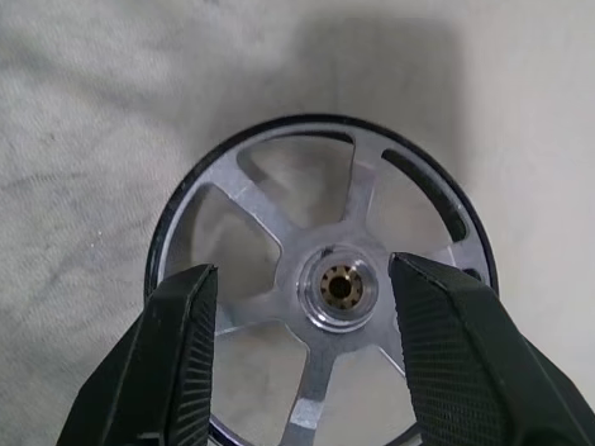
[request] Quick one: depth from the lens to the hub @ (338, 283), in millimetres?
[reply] roughly 118 millimetres
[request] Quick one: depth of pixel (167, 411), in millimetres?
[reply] roughly 60 millimetres
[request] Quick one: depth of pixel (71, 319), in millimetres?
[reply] roughly 116 millimetres
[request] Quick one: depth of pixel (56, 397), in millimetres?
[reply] roughly 114 millimetres
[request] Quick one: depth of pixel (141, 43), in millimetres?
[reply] roughly 122 millimetres
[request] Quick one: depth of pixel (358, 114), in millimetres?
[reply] roughly 139 millimetres
